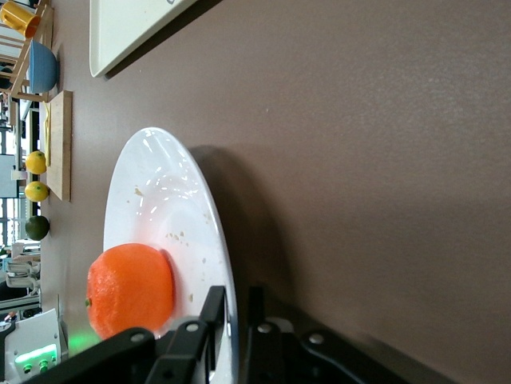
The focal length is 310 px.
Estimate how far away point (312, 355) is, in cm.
10.5
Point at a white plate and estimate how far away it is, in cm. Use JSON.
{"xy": [160, 204], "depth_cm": 25.3}
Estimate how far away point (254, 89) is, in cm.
17.6
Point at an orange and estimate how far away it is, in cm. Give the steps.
Pixel: (130, 280)
Edge pixels: (87, 295), (172, 283)
Size in pixels = √((172 − 87)² + (295 − 283)²) = 86 px
True size ≈ 6.3 cm
Distance from the camera = focal length × true size / size in pixels = 310 × 6.3 / 86 = 22.7 cm
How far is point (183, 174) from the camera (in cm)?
21.6
